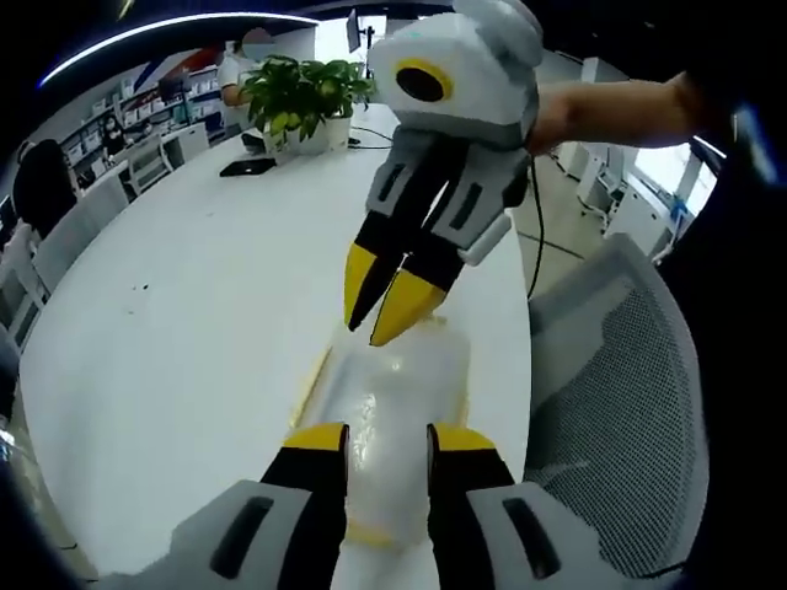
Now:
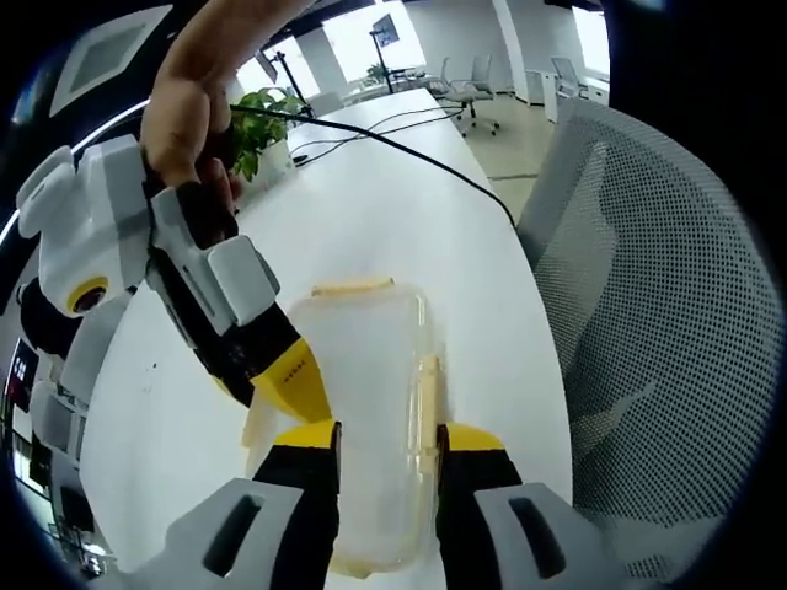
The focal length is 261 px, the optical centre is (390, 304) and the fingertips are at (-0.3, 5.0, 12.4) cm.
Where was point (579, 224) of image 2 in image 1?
[577, 324]
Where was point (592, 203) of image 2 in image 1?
[597, 315]
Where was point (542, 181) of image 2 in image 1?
[569, 281]
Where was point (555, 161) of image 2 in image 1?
[586, 273]
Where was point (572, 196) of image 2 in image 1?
[584, 303]
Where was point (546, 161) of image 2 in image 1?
[579, 268]
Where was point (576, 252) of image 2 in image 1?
[567, 343]
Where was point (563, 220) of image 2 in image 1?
[567, 317]
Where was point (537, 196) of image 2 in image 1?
[560, 289]
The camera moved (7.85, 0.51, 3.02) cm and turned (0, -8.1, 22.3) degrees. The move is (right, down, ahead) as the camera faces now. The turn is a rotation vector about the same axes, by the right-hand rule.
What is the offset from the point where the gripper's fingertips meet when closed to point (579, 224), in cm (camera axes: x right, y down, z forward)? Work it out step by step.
Match in image 1: (577, 324)
Lens distortion: too large to triangulate
Depth by eye ≈ 18.6 cm
Right of the camera ≈ 17.6 cm
Down from the camera ≈ -7.4 cm
From the fingertips = (right, down, depth) - fingertips = (17.6, -7.4, 18.6) - (-0.3, 5.0, 12.4) = (17.9, -12.4, 6.2) cm
Would the fingertips close on that exact spot? no
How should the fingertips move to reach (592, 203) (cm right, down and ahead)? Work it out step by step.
Match in image 1: (597, 315)
Lens distortion: too large to triangulate
Depth by eye ≈ 16.3 cm
Right of the camera ≈ 17.6 cm
Down from the camera ≈ -8.8 cm
From the fingertips = (right, down, depth) - fingertips = (17.6, -8.8, 16.3) - (-0.3, 5.0, 12.4) = (17.9, -13.8, 3.9) cm
Would the fingertips close on that exact spot? no
